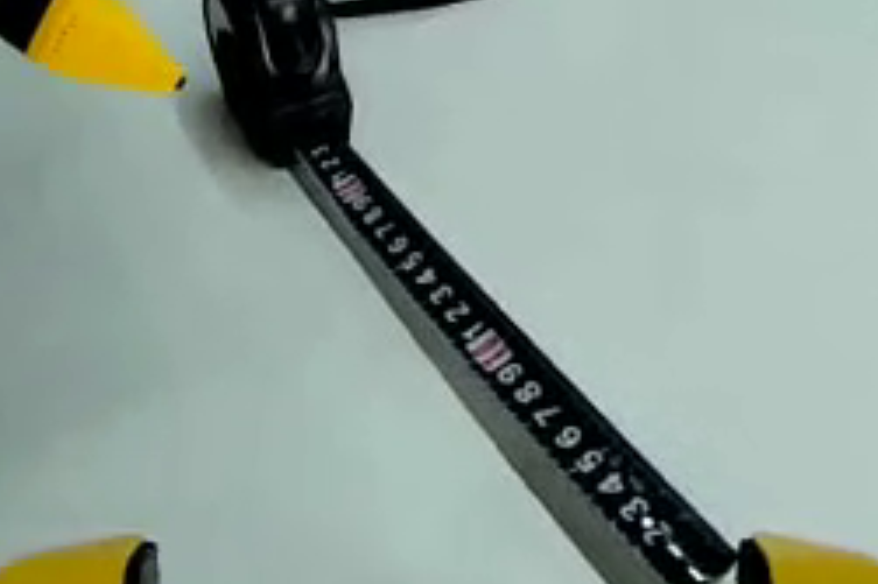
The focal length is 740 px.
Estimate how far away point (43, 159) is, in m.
0.334
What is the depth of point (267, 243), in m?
0.289
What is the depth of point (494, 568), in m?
0.190
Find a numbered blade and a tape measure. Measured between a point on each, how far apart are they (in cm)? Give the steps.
Numbered blade: pixel (631, 522), depth ≈ 18.7 cm
Tape measure: pixel (274, 36), depth ≈ 29.7 cm
Offset in the image plane ≈ 19.9 cm
Depth offset = 29.7 − 18.7 = 11.0 cm
Straight-line distance = √(offset in the image plane² + depth offset²) = √(19.9² + 11.0²) = 22.7 cm
